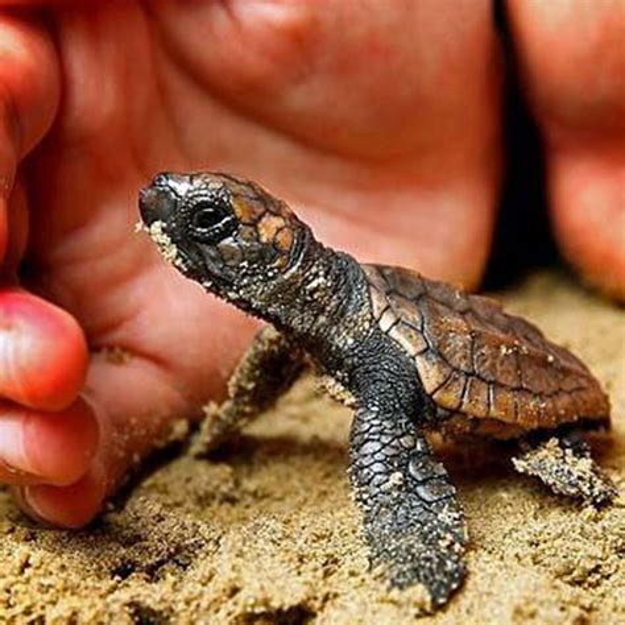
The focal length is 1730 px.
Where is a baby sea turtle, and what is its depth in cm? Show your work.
Pixel: (381, 367)
Edge pixels: (144, 189), (603, 501)
Apparent size = sqrt((603 - 144)^2 + (501 - 189)^2) = 555 px
Physical size ≈ 6.2 cm
Distance from the camera = focal length * physical size / apparent size = 1730 * 6.2 / 555 = 19.3 cm
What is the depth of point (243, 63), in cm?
23.0
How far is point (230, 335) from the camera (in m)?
0.232
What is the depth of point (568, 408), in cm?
19.9
